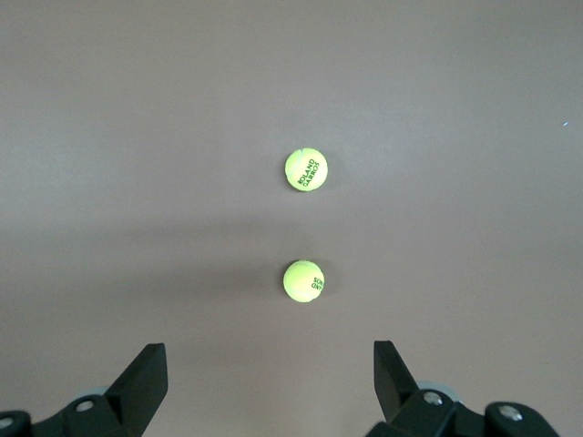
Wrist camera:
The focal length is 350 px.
[request] Roughly how far is the point at (259, 189) from the point at (516, 360) in the actual scene, in cm? Just the number.
[reply] 56.9
[request] Roughly how far is the point at (422, 29) from the point at (334, 382) in the actual scene, in cm? Just the number.
[reply] 63.6
[request] Roughly how far is the point at (323, 304) from the point at (536, 231) in the actual scene, in cm? Just the number.
[reply] 40.1
[request] Checking: how far is the point at (422, 29) from my camera right now, in cm? Just the number.
[reply] 58.0
[request] At what distance from the camera does the point at (323, 304) appear, in cm? Just the number.
[reply] 63.2
[request] How far off is the point at (536, 231) from whoever took this picture, in cm? Just the number.
[reply] 62.1
[request] What depth does the camera see the point at (334, 382) at, in cm? Just the number.
[reply] 64.9
